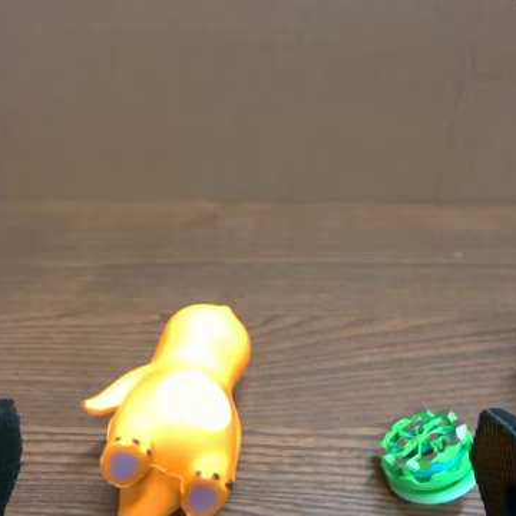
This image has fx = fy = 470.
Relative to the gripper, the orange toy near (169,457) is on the left.
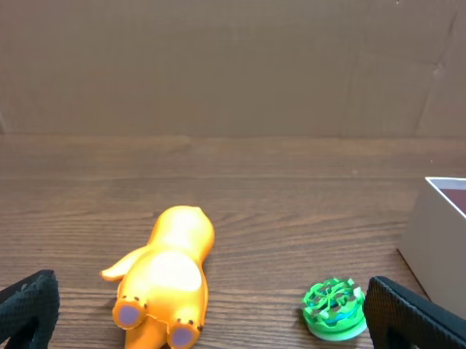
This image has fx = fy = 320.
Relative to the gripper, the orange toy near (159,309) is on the left.
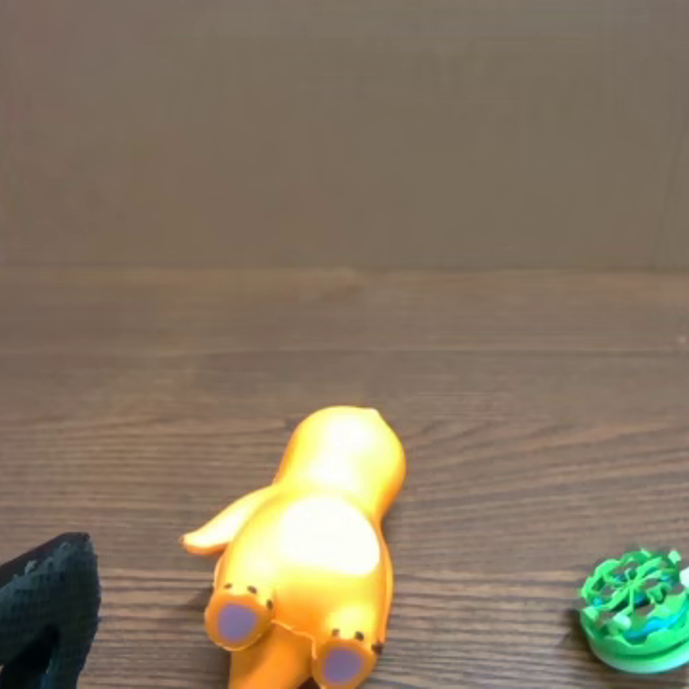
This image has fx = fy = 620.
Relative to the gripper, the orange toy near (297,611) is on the left.
